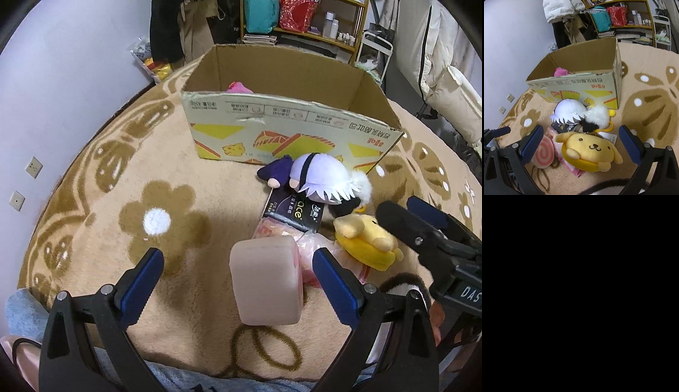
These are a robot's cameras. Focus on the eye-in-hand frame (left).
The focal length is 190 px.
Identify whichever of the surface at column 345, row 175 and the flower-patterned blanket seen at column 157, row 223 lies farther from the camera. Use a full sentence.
Of the surface at column 345, row 175 and the flower-patterned blanket seen at column 157, row 223, the one farther from the camera is the flower-patterned blanket seen at column 157, row 223.
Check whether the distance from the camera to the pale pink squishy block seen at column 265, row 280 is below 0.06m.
no
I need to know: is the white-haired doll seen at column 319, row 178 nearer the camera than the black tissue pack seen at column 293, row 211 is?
yes
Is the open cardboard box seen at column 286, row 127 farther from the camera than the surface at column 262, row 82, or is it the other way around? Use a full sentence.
Between the open cardboard box seen at column 286, row 127 and the surface at column 262, row 82, the one lying at greater depth is the surface at column 262, row 82.
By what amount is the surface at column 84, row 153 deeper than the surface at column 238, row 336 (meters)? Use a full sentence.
The camera's distance to the surface at column 84, row 153 is greater than its distance to the surface at column 238, row 336 by 0.132m.
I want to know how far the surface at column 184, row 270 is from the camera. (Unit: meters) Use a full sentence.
Seen from the camera, the surface at column 184, row 270 lies at a depth of 0.178m.
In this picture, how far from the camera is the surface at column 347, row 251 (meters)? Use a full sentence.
From the lens, the surface at column 347, row 251 is about 0.149m away.
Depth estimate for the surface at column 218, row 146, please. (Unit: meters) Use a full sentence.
From the viewpoint of this photo, the surface at column 218, row 146 is 0.218m away.
